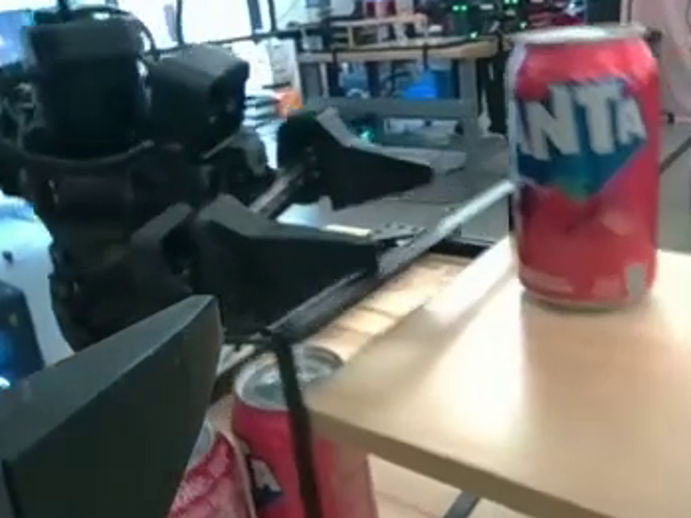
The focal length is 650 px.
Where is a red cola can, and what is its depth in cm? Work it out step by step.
Location: (583, 78)
Edge pixels: (512, 169), (658, 164)
Span in pixels = √((658 − 512)² + (169 − 164)²) = 146 px
Actual span ≈ 6.3 cm
Depth = focal length × actual span ÷ span in pixels = 650 × 6.3 ÷ 146 = 28.0 cm
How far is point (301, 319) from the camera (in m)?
0.273
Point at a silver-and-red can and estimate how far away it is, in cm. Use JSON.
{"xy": [262, 420], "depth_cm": 29.6}
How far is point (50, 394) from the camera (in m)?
0.071
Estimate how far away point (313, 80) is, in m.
4.793
